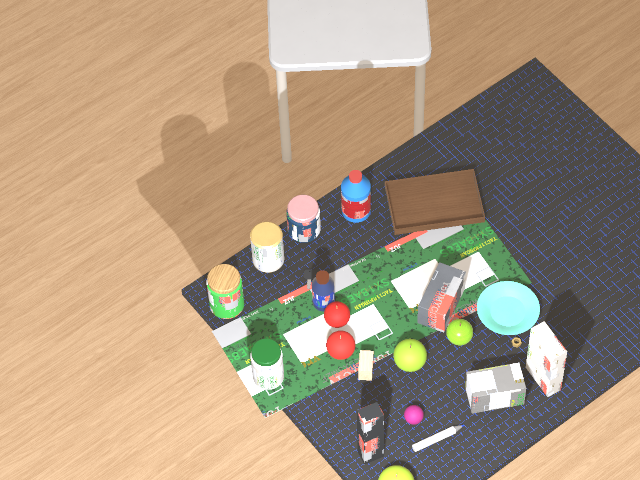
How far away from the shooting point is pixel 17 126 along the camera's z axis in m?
5.685

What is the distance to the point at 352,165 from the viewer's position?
5.579 meters

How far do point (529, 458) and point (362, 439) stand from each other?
3.490 ft

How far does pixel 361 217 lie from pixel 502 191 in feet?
1.131

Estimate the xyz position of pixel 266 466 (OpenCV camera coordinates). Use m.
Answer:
(-0.140, 0.594, 5.065)

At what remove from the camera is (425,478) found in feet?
13.698

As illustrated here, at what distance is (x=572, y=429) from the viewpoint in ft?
16.735

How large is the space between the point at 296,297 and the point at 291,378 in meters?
0.211

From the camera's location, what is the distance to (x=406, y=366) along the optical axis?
4274 mm

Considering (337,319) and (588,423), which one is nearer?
(337,319)

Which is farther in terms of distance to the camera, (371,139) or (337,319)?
(371,139)

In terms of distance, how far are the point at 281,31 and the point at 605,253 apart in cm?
125.4

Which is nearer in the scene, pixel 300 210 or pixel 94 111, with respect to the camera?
pixel 300 210

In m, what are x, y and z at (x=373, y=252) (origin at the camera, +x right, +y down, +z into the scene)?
(0.124, 0.029, 4.490)

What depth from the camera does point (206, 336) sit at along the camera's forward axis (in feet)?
17.331

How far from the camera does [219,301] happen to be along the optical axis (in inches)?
170.69

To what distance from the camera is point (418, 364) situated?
4.275 metres
